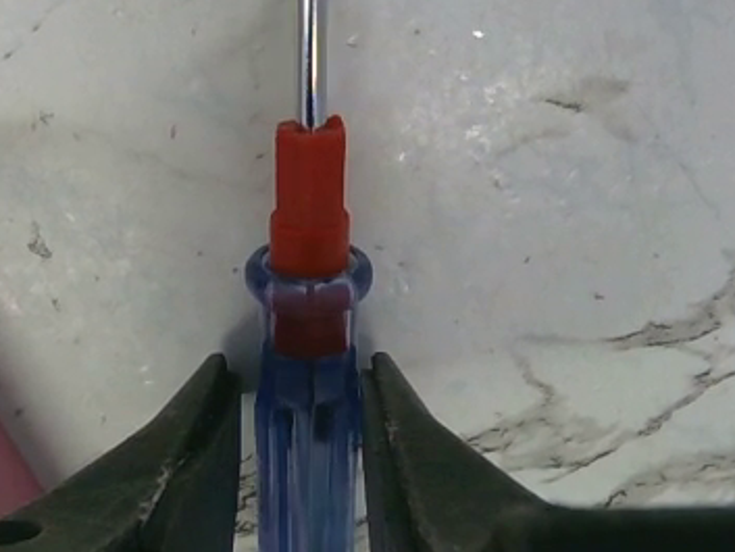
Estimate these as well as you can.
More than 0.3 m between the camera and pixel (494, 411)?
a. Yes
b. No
b. No
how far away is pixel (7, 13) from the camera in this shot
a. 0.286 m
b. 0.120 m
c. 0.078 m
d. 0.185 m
b. 0.120 m
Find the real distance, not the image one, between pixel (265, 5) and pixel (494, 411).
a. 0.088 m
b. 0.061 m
a. 0.088 m
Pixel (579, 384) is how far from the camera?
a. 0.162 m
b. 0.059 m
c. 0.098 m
a. 0.162 m
